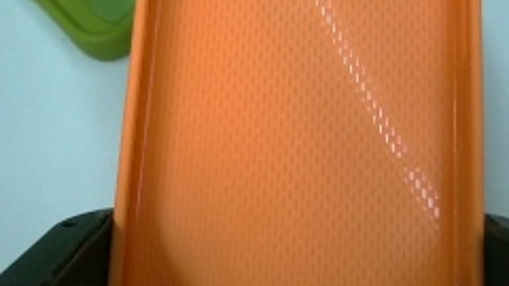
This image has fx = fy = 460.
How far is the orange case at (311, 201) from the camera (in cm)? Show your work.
Physical span: about 6.8 cm
Edge pixels: (117, 201), (480, 201)
Apparent span = 480 - 117 = 363 px
Depth = focal length * physical span / apparent span = 460 * 6.8 / 363 = 8.6 cm
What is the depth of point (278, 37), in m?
0.097
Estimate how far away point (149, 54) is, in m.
0.095
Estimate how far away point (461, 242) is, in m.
0.089
